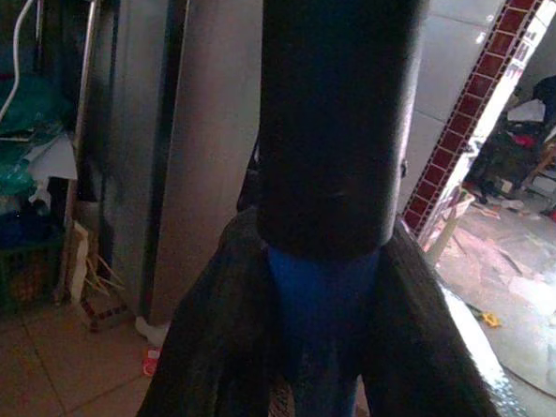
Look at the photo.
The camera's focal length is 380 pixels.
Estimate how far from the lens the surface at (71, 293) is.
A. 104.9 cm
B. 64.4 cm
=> A
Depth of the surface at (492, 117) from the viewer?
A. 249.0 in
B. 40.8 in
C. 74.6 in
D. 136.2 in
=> B
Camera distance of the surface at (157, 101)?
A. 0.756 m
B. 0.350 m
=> A
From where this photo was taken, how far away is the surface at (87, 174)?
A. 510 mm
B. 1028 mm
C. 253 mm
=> B
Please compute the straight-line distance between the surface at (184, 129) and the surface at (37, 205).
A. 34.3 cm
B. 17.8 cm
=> A
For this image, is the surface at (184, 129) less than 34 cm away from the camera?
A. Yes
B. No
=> B
